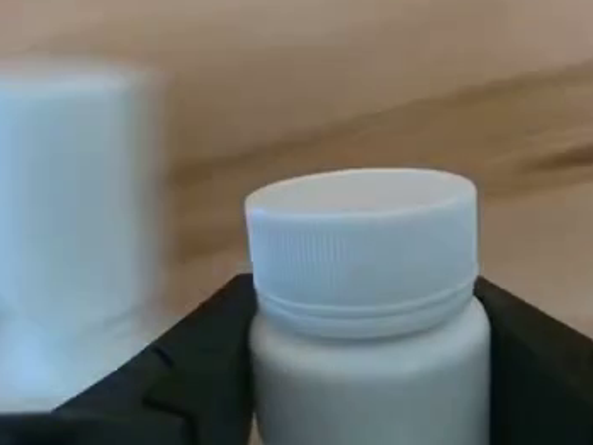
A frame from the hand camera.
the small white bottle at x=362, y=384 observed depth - 7.5 cm
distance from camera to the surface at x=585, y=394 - 6.2 cm
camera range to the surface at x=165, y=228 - 15.1 cm
